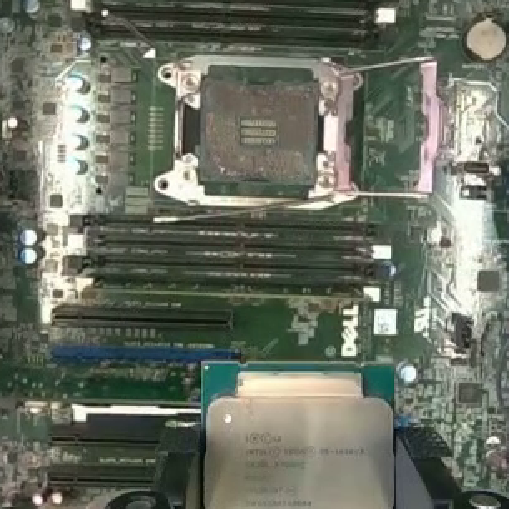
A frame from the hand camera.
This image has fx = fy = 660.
Q: Would the cpu socket located at (258, 125) be narrow enough to fit between fingers spread 20 centimeters apart? Write 1 for yes and 0 for no.
A: 1
Q: Along the camera's axes, how far is it from the motherboard located at (248, 158) to the cpu socket located at (258, 125) in each of left/right, up/down and forward/back?
A: right: 0.5 centimeters; up: 1.7 centimeters; back: 0.0 centimeters
